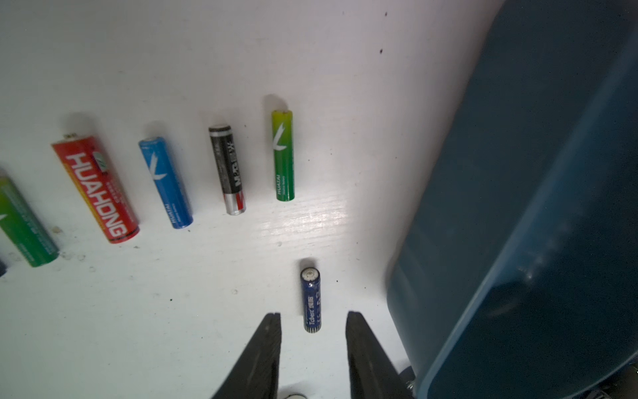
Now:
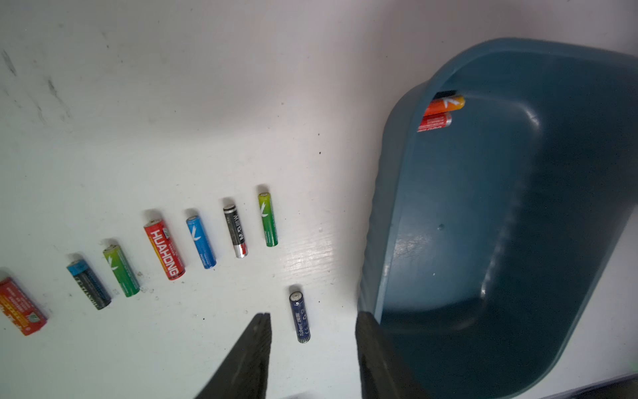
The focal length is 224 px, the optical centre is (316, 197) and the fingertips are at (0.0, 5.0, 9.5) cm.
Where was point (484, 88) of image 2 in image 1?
out of view
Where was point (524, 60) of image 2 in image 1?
out of view
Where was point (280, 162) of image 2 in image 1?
[314, 58]
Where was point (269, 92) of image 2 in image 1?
out of view
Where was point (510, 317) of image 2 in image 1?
[564, 309]
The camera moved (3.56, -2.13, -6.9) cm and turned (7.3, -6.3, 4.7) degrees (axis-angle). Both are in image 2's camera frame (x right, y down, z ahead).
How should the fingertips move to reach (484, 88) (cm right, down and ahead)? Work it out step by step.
In image 1: out of view, so can't triangulate
Estimated depth ≈ 17.1 cm
Right of the camera ≈ 12.9 cm
Down from the camera ≈ -7.8 cm
Offset = (right, down, depth) − fingertips = (12.9, -7.8, 17.1) − (0.0, 5.0, 9.5) = (12.9, -12.8, 7.6) cm
Between the fingers? no
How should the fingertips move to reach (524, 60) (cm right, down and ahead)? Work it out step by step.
In image 1: out of view, so can't triangulate
Estimated depth ≈ 12.3 cm
Right of the camera ≈ 11.5 cm
Down from the camera ≈ -7.1 cm
Offset = (right, down, depth) − fingertips = (11.5, -7.1, 12.3) − (0.0, 5.0, 9.5) = (11.5, -12.1, 2.8) cm
Between the fingers? no
